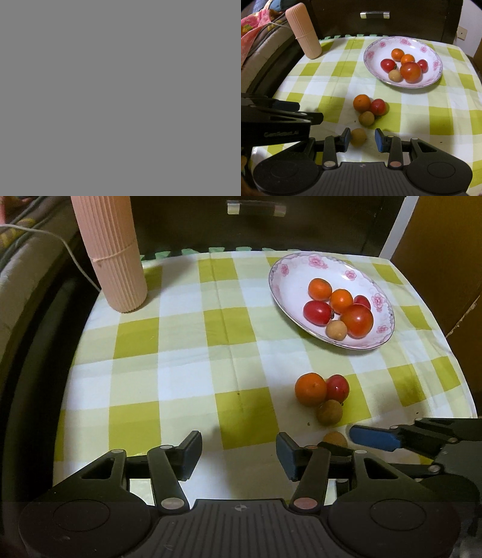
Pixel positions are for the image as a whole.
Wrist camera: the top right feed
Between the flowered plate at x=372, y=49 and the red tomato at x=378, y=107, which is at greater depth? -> The flowered plate.
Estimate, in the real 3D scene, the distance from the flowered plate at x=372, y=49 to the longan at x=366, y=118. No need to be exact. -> 0.17 metres.
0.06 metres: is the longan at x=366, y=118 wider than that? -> No.
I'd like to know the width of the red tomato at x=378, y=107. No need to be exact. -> 0.03 metres.
